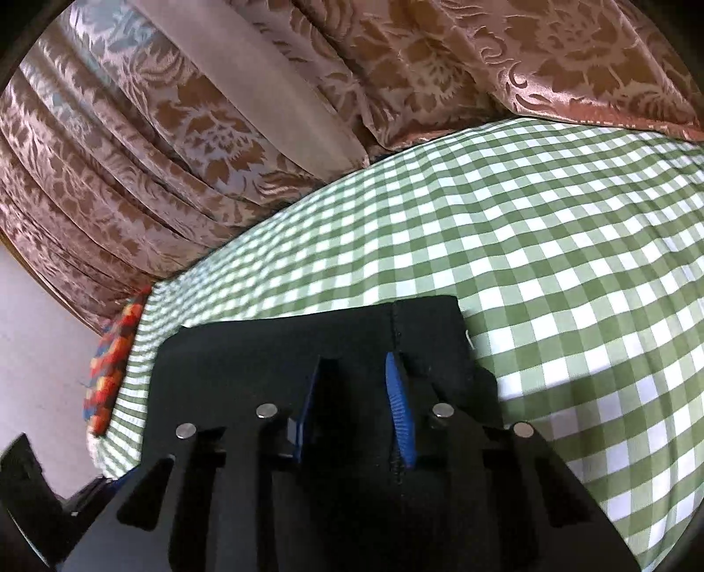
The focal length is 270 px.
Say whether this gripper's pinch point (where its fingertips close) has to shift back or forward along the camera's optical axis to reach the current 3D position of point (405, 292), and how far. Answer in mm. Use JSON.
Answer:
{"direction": "forward", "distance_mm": 69}

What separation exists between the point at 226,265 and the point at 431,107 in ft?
1.293

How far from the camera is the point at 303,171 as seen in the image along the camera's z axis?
1.275ft

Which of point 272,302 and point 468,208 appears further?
point 272,302

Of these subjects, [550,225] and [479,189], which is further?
[479,189]

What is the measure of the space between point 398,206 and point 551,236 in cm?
15.3

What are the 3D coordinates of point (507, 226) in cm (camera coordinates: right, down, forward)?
(12.4, -5.4, 18.3)

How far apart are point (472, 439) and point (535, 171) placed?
24.9 cm

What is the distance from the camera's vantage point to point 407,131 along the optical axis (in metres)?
0.332

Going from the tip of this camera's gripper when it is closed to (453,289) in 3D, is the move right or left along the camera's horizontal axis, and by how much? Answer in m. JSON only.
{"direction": "right", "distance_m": 0.070}

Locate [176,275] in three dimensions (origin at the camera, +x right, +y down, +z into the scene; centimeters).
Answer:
(-44.4, -4.9, 58.3)

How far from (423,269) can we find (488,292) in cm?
5.6

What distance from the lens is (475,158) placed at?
24.1 cm

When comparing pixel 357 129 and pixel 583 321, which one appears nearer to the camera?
pixel 583 321

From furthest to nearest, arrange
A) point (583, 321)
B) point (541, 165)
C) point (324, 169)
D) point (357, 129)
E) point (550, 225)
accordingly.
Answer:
point (324, 169), point (357, 129), point (541, 165), point (550, 225), point (583, 321)

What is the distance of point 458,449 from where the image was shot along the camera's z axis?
63 mm

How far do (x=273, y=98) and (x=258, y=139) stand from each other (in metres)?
0.075

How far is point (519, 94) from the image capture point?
213 mm

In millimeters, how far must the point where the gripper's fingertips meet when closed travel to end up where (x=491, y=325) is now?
89

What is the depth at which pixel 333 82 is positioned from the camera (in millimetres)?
253

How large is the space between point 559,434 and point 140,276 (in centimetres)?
89.4

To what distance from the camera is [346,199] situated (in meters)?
0.322

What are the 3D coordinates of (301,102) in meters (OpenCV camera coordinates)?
(-0.062, -0.240, 0.270)

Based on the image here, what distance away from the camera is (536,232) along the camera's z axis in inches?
6.56

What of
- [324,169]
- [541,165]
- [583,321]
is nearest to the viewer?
[583,321]

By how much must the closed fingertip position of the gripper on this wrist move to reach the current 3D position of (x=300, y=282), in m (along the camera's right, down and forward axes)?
(-0.052, -0.049, 0.141)

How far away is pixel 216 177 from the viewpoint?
1.165ft
